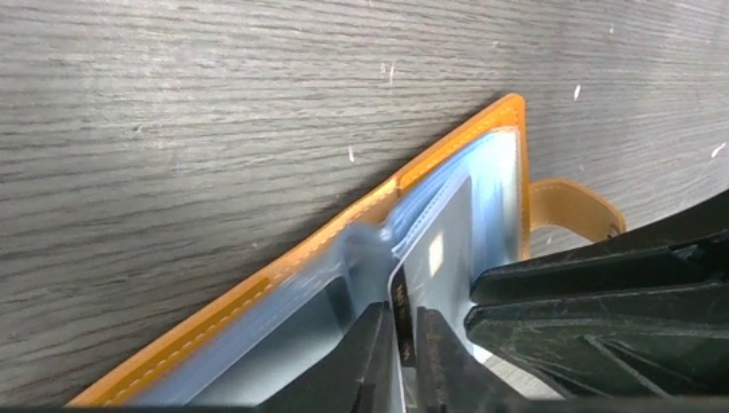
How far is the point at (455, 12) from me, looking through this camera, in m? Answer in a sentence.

The estimated depth of the point at (455, 12) from the camera is 0.158 m.

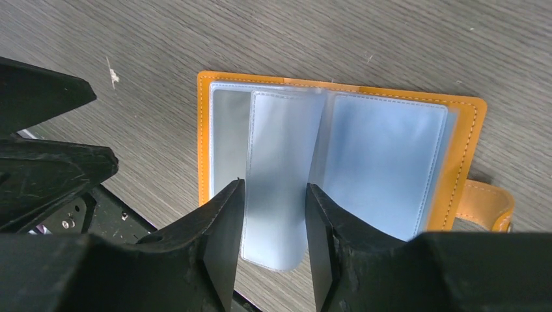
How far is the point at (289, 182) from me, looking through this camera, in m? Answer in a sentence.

The estimated depth of the point at (289, 182) from the camera is 0.137 m.

